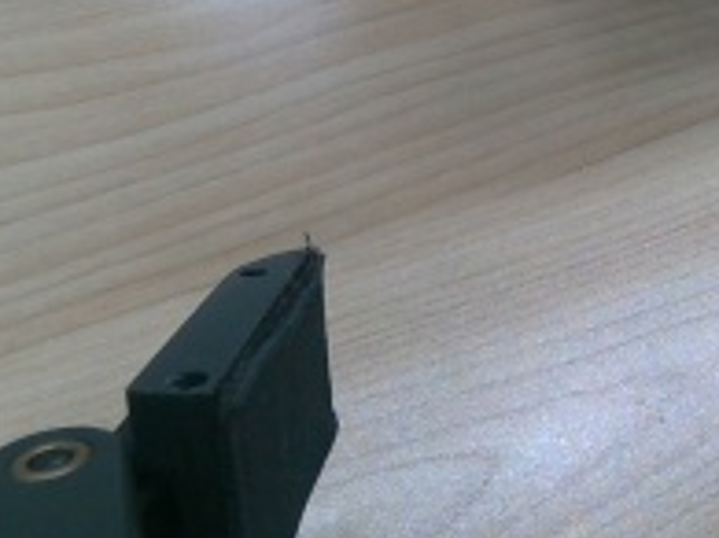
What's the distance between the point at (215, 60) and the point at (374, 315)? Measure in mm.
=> 80mm
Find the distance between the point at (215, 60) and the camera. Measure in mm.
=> 198mm
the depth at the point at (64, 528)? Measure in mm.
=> 66mm
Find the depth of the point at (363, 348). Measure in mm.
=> 150mm
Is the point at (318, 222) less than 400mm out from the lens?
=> Yes
